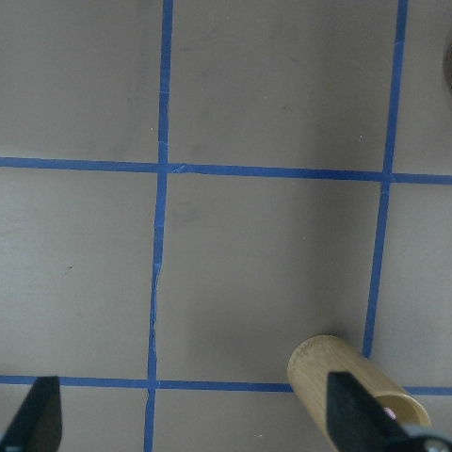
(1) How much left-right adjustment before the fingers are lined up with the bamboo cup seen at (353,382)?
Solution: right by 4.8 cm
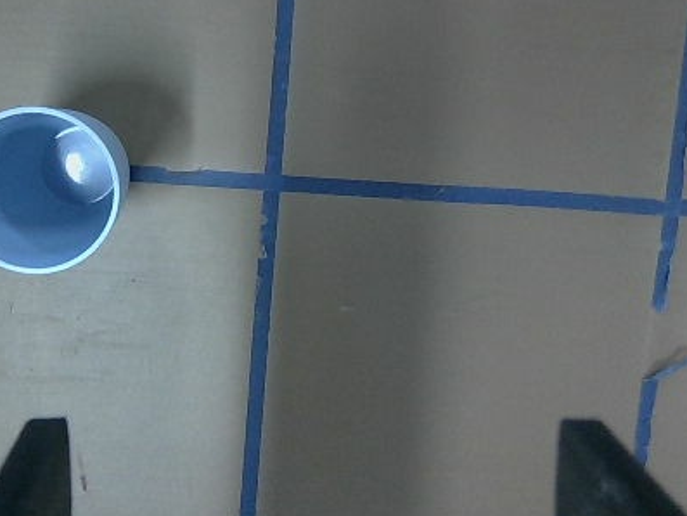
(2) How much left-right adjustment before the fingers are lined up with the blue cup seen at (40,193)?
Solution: left by 13.4 cm
